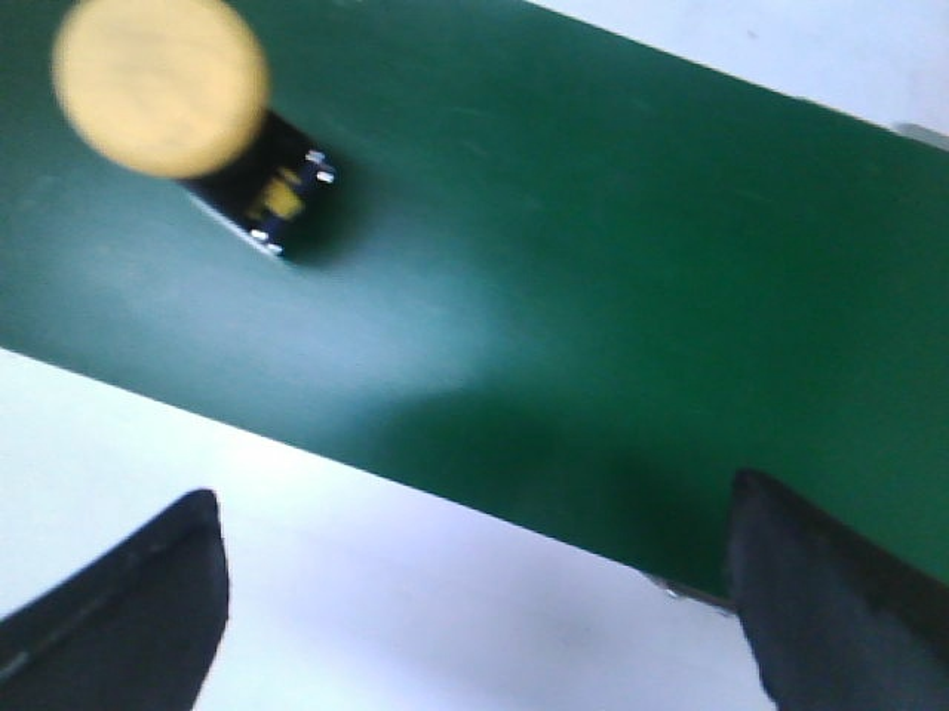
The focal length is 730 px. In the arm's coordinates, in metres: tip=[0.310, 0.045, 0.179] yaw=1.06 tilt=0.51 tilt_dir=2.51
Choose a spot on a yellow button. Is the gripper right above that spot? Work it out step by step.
Yellow button: at (159, 80)
Spot straight below the gripper: (466, 497)
Offset right in the image ≈ -0.054 m
Offset up in the image ≈ 0.078 m
Image right, in the arm's axes = (cos(yaw), sin(yaw)) = (cos(1.06), sin(1.06)) = (0.489, 0.872)
Image up, in the arm's axes = (-sin(yaw), cos(yaw)) = (-0.872, 0.489)
Move = offset right · image right + offset up · image up = -0.054 · (0.489, 0.872) + 0.078 · (-0.872, 0.489) = (-0.094, -0.009) m
Target = tip + move = (0.310, 0.045) + (-0.094, -0.009) = (0.216, 0.036) m
Distance to move = √((-0.094)² + (-0.009)²) = 0.094 m
Lined up (within 0.02 m)? 0.094 ≥ 0.02, so no
